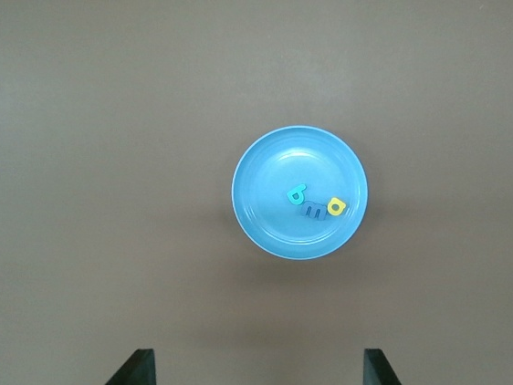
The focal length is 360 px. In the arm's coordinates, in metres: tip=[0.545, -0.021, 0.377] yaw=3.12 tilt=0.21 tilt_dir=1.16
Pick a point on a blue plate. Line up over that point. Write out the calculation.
Blue plate: at (299, 184)
Where the gripper would land: (296, 194)
Offset right in the image ≈ 0.006 m
Offset up in the image ≈ 0.014 m
Image right, in the arm's axes = (cos(yaw), sin(yaw)) = (cos(3.12), sin(3.12)) = (-1.000, 0.022)
Image up, in the arm's axes = (-sin(yaw), cos(yaw)) = (-0.022, -1.000)
Move = offset right · image right + offset up · image up = 0.006 · (-1.000, 0.022) + 0.014 · (-0.022, -1.000) = (-0.006, -0.014) m
Target = tip + move = (0.545, -0.021) + (-0.006, -0.014) = (0.539, -0.035) m
Distance to move = √((-0.006)² + (-0.014)²) = 0.015 m
Lined up before the move (within 0.02 m)? 0.015 < 0.02, so yes
